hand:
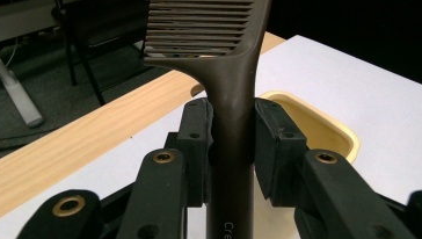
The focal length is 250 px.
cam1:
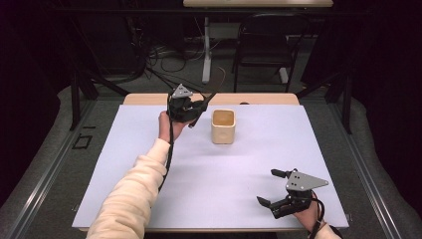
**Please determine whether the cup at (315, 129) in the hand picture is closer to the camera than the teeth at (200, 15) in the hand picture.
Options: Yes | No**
No

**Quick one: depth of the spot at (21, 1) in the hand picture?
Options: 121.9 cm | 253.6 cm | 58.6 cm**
121.9 cm

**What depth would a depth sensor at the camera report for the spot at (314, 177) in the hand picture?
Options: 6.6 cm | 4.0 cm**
6.6 cm

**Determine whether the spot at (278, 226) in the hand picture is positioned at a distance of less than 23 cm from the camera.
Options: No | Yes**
Yes

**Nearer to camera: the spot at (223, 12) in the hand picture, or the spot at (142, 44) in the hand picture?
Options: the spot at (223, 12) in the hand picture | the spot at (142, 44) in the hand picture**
the spot at (223, 12) in the hand picture

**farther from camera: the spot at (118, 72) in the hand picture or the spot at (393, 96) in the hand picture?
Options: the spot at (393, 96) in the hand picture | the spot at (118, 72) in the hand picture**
the spot at (118, 72) in the hand picture

